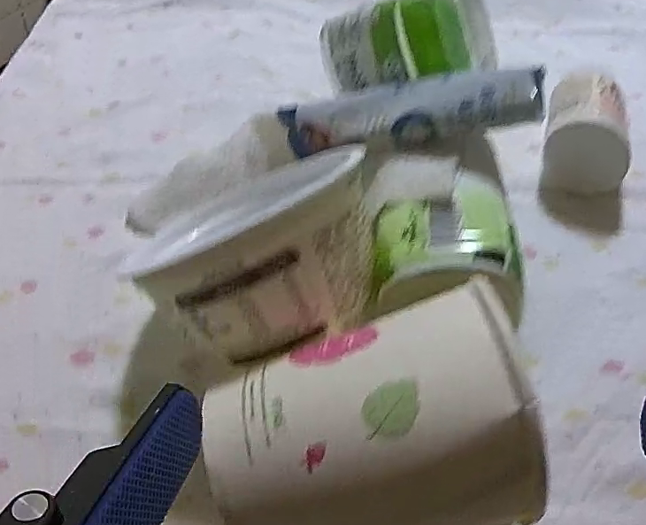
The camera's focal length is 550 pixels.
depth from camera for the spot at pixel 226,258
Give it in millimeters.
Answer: 147 mm
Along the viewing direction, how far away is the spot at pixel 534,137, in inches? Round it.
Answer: 12 in
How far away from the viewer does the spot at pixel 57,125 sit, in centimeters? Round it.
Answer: 32 cm
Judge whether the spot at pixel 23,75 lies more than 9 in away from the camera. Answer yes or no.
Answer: Yes
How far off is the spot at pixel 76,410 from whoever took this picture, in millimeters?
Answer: 196 mm
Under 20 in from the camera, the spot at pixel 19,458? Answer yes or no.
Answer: Yes
